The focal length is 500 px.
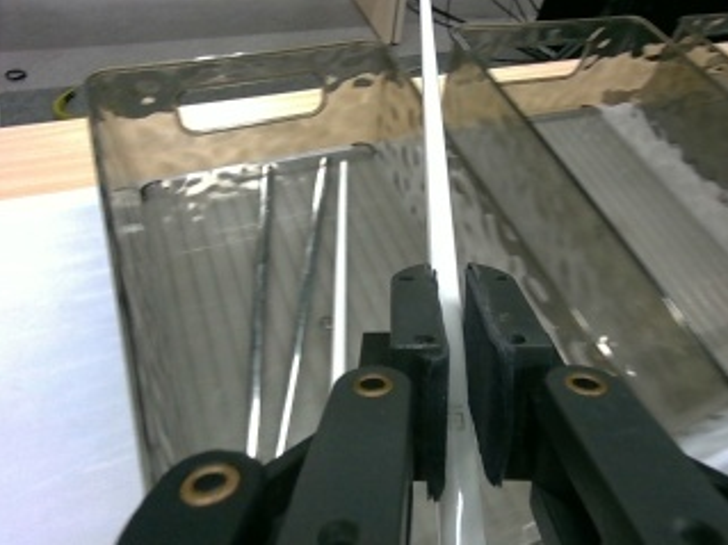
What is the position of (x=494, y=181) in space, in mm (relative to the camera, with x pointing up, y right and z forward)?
(56, 80, 296)

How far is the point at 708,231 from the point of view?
0.318 metres

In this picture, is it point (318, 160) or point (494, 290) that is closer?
point (494, 290)

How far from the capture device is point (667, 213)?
0.327 meters

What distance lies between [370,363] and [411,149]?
0.221 metres

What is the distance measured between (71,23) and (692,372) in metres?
1.970

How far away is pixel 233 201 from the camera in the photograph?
304 mm

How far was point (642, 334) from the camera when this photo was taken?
203 mm

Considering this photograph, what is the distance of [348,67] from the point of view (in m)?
0.290

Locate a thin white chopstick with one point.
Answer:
(434, 169)

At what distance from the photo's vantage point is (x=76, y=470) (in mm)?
212

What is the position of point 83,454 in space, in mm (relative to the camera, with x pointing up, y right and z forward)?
(-76, -116, 216)

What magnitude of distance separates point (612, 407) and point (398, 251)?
0.230 metres

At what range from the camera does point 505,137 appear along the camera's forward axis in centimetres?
27.4

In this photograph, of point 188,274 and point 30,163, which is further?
point 30,163

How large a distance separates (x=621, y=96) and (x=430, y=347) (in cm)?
38.3

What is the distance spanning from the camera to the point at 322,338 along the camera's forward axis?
0.827 feet

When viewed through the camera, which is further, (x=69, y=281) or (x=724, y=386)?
(x=69, y=281)
